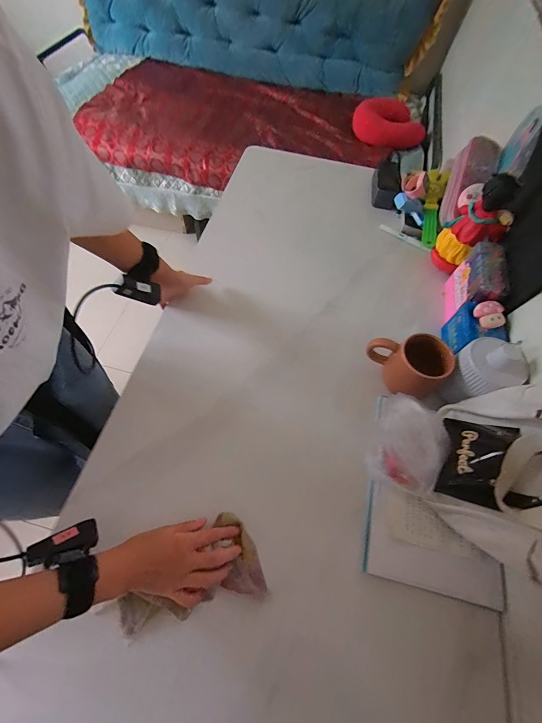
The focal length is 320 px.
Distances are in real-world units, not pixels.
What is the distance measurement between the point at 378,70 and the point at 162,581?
2.189 meters

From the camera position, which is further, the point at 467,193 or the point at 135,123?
the point at 135,123

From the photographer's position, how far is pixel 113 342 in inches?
29.23

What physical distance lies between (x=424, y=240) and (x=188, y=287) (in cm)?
52.9

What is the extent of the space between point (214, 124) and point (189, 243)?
56.2cm

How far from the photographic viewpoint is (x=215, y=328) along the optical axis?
605mm

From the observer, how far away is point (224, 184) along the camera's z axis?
1330mm

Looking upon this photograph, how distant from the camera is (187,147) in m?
1.353

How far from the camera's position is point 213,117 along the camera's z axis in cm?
143.2

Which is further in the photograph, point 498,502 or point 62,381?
point 62,381

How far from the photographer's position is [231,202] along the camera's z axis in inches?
45.57

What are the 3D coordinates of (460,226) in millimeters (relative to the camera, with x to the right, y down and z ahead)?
(366, -259, 610)

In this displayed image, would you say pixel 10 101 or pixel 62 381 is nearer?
pixel 10 101

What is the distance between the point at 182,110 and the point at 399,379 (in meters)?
1.642

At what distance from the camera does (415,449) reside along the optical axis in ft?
1.466

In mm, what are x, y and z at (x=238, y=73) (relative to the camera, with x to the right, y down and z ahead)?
(-166, -1474, 1619)

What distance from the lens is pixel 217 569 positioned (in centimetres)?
39.6

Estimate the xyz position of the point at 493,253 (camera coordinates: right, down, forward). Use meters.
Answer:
(0.398, -0.194, 0.566)

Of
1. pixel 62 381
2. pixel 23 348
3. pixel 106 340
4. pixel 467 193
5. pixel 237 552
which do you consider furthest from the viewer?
pixel 106 340

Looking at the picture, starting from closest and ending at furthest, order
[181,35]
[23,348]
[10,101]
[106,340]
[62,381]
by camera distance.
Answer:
[10,101] < [23,348] < [62,381] < [106,340] < [181,35]

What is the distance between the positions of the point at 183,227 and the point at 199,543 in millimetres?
1634

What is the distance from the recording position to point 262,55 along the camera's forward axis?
1573 millimetres

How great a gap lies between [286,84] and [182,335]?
1.657 m
